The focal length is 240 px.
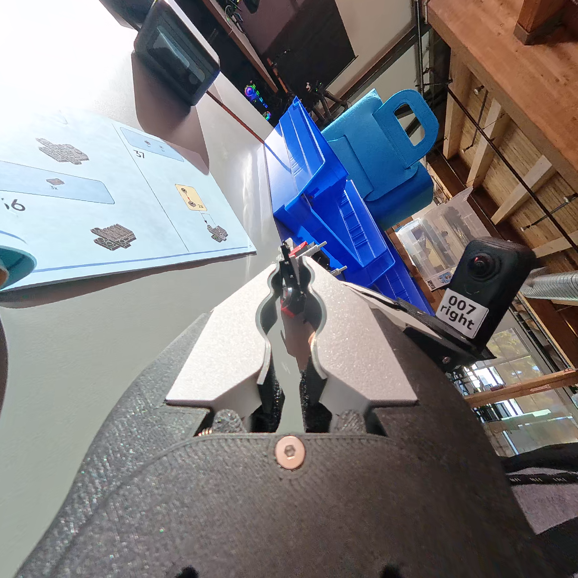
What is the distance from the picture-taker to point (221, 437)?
2.07 inches

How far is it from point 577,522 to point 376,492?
27.0cm

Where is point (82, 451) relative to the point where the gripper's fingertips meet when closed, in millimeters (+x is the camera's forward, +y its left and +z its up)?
(-61, 78, -78)

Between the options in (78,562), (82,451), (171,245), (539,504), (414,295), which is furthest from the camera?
(414,295)

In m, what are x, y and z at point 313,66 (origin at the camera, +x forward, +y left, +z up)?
(3.631, -0.367, 3.338)

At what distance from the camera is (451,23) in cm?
321.7

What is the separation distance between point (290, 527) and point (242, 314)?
0.207 feet

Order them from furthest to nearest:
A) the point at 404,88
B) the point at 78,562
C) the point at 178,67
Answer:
the point at 404,88 → the point at 178,67 → the point at 78,562

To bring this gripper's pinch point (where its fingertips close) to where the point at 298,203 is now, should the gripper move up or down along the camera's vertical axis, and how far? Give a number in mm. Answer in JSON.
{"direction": "up", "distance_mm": 101}

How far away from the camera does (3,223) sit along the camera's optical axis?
80 millimetres

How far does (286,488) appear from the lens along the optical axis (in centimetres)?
4.5

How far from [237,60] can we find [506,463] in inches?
107.26

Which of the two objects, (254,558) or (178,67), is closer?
(254,558)

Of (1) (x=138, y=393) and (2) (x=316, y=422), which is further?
(2) (x=316, y=422)

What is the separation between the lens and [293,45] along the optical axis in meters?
3.31

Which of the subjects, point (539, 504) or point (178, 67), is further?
point (178, 67)

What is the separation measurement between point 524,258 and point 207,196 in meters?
0.27

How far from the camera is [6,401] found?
0.08 meters

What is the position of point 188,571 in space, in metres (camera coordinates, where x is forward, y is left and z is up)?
(0.038, 0.016, -0.045)

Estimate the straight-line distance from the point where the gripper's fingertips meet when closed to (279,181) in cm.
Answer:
28.7

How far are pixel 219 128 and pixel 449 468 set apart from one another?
43.4 cm

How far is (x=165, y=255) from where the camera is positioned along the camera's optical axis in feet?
0.54

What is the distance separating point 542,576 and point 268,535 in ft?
0.14

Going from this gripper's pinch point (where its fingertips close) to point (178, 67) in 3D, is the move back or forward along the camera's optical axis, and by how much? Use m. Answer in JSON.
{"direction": "forward", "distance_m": 0.124}

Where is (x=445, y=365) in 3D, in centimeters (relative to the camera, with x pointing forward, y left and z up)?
(16.1, -10.4, -5.0)

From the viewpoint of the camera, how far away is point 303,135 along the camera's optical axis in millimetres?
384

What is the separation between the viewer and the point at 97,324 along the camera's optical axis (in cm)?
11.6
